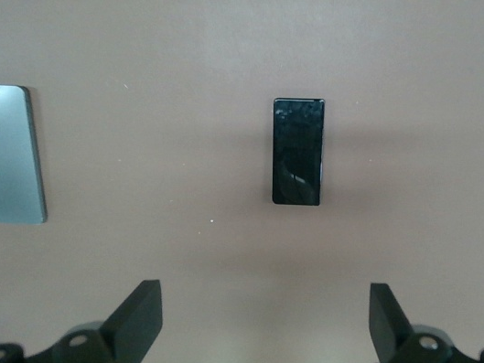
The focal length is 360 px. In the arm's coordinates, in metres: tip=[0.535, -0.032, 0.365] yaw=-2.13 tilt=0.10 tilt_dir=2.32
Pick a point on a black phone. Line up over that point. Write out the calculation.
Black phone: pixel (299, 117)
Going straight down, the gripper lands at: (288, 151)
Offset right in the picture ≈ 0.016 m
Offset up in the picture ≈ 0.049 m
Picture right, in the arm's axes = (cos(yaw), sin(yaw)) = (cos(-2.13), sin(-2.13)) = (-0.531, -0.848)
Picture up, in the arm's axes = (-sin(yaw), cos(yaw)) = (0.848, -0.531)
Move = offset right × picture right + offset up × picture up = 0.016 × (-0.531, -0.848) + 0.049 × (0.848, -0.531) = (0.033, -0.040) m
New position = tip + move = (0.535, -0.032) + (0.033, -0.040) = (0.568, -0.072) m
Length of the move = √(0.033² + (-0.040)²) = 0.052 m
Lined up to begin with (within 0.02 m)? 0.052 ≥ 0.02, so no
